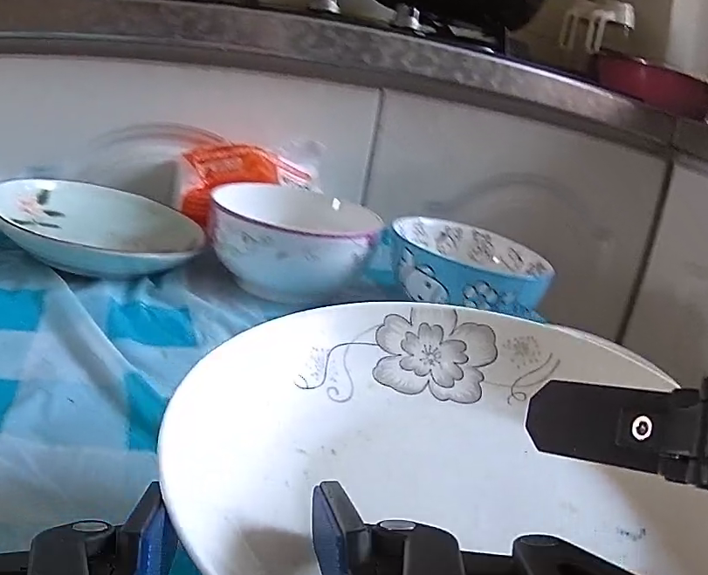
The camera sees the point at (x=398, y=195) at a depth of 61.2 centimetres.
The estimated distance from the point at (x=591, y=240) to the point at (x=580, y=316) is 8.3 centimetres.
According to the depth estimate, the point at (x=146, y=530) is 10.3 centimetres from the camera.
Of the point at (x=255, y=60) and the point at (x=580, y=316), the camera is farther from the point at (x=580, y=316).
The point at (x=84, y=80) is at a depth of 54.8 centimetres.
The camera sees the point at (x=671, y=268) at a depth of 66.4 centimetres.
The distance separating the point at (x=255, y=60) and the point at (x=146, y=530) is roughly 51.9 centimetres.
